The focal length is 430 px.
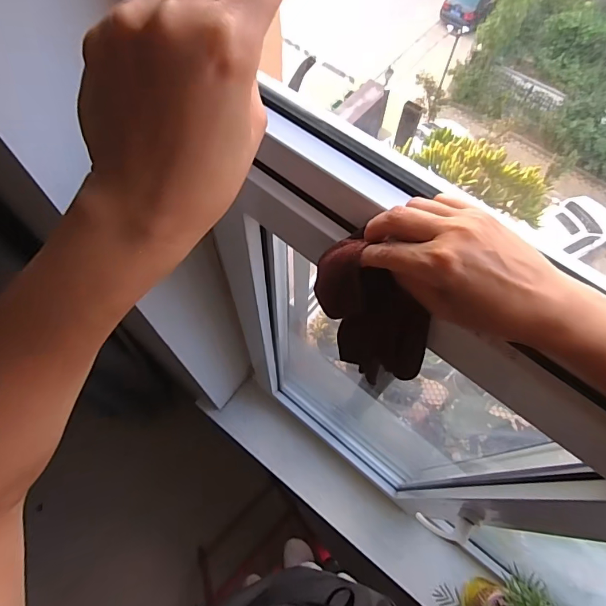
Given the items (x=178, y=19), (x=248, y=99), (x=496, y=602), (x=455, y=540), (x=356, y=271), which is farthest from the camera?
(x=496, y=602)

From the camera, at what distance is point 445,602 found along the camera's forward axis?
934mm

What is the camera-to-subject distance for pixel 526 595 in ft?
2.889

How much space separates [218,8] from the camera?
15.1cm

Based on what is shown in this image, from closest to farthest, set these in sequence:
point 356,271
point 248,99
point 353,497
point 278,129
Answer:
point 248,99 → point 356,271 → point 278,129 → point 353,497

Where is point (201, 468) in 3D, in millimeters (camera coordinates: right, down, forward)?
(-449, 737, 1955)

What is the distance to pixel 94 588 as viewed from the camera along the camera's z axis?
168.7 centimetres

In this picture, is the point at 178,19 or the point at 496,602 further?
the point at 496,602

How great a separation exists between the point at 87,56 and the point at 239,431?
3.750ft

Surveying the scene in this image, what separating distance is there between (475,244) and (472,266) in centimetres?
1.3

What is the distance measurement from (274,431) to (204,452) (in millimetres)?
917

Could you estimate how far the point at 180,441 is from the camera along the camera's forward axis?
199.3cm

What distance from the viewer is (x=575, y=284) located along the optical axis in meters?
0.255

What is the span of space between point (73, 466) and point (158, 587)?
59.2cm

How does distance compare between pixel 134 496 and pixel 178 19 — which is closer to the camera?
pixel 178 19

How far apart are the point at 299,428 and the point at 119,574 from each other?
113.6 centimetres

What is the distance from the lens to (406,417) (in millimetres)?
1200

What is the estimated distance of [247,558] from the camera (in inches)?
63.29

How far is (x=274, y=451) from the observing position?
1.192 m

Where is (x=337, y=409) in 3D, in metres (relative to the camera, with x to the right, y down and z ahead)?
(0.097, 0.289, 1.180)

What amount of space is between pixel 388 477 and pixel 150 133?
3.711 feet

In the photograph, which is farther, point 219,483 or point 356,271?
point 219,483

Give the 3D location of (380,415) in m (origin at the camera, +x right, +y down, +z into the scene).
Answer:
(0.213, 0.304, 1.166)
